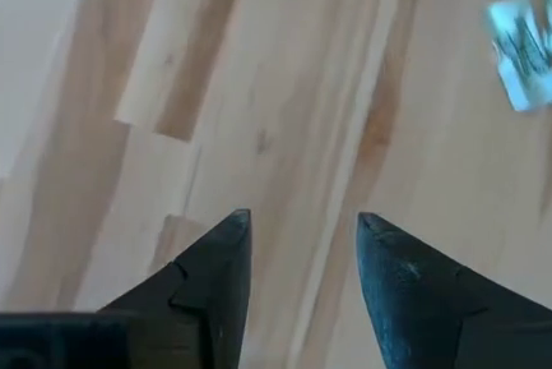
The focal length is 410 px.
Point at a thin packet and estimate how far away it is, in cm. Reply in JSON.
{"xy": [530, 81], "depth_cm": 22.4}
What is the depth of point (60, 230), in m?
0.219
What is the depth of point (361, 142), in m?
0.224
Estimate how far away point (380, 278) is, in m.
0.088
